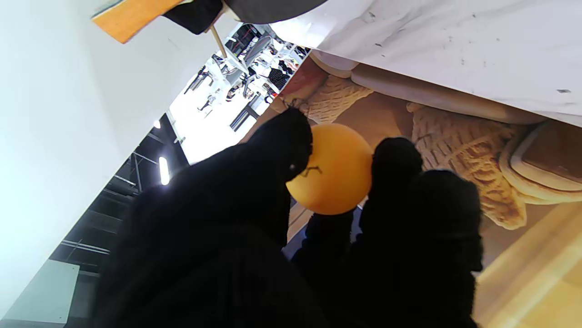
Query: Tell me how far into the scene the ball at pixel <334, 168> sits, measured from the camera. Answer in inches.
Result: 4.2in
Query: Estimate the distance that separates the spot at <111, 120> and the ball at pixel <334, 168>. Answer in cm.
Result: 112.4cm
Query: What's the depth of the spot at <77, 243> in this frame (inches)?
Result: 112.9in
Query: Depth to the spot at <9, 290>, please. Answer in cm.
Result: 104.5cm
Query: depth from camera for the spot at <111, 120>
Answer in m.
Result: 0.959m
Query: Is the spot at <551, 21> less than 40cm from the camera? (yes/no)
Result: yes
